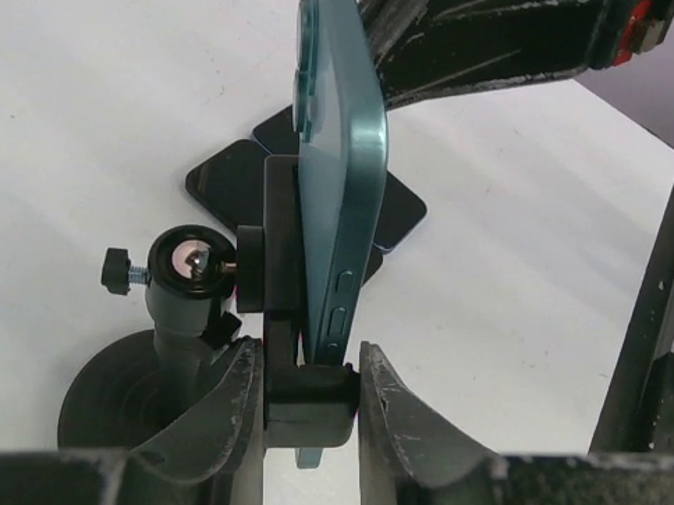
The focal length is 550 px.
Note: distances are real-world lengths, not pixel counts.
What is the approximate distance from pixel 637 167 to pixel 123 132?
529 millimetres

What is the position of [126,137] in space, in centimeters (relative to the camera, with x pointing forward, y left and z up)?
(40.4, 15.7, 8.6)

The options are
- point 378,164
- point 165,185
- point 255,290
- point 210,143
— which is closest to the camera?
point 378,164

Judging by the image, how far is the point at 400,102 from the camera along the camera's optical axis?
0.175 m

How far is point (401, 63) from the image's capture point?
0.165 m

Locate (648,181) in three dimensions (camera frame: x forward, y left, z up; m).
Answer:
(0.601, -0.338, 0.077)

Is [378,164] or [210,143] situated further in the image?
[210,143]

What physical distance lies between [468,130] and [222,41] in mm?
248

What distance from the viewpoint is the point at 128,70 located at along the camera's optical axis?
17.44 inches

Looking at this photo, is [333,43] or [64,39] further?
[64,39]

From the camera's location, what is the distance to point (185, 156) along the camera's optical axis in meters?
0.412

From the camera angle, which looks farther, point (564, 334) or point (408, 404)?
point (564, 334)

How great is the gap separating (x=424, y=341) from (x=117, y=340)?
0.206 meters

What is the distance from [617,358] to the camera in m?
0.442

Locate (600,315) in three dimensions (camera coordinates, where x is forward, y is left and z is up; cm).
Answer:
(46.3, -22.3, -5.3)

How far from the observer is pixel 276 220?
15.9cm

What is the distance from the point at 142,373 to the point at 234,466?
250 mm

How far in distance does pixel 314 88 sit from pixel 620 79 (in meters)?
0.713

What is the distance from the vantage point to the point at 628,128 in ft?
2.131

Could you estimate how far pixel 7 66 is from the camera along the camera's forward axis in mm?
405

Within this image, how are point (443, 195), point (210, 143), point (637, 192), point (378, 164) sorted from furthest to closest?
1. point (637, 192)
2. point (443, 195)
3. point (210, 143)
4. point (378, 164)

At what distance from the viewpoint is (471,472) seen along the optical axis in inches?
1.62

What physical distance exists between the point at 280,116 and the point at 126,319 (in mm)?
217
